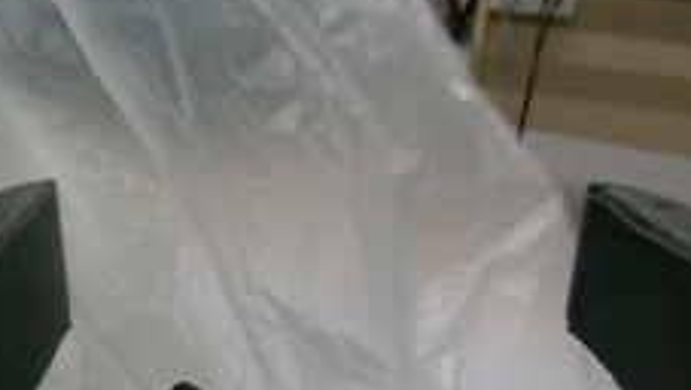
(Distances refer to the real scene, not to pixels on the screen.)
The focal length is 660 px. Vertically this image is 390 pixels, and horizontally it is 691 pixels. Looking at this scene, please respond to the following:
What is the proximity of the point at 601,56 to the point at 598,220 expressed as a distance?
4.644 feet

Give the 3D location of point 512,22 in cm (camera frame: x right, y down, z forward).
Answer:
(34.4, -35.9, 142.0)

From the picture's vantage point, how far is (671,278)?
0.084 meters

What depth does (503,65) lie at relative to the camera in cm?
146.7

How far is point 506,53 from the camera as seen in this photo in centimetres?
145.1

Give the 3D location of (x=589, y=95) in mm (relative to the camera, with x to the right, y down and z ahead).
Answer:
(503, -207, 1436)

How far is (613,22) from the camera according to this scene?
53.78 inches

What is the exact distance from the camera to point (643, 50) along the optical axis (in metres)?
1.373

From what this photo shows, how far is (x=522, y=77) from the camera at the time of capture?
1466 millimetres

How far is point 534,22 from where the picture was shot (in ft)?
4.612

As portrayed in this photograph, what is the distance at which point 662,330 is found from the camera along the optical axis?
0.086m

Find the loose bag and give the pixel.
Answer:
(248,138)
